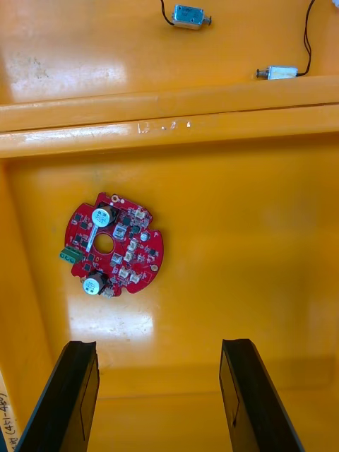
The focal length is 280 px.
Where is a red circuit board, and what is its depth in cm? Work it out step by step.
Pixel: (146, 261)
Edge pixels: (69, 223), (159, 269)
Size in the image = sqrt((159 - 69)^2 + (269 - 223)^2) = 101 px
True size: about 9.0 cm
Distance from the camera = focal length * true size / size in the image = 280 * 9.0 / 101 = 25.0 cm
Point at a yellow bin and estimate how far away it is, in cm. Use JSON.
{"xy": [245, 200], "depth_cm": 24.0}
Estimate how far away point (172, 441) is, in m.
0.263
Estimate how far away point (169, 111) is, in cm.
16.1
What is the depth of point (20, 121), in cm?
16.3
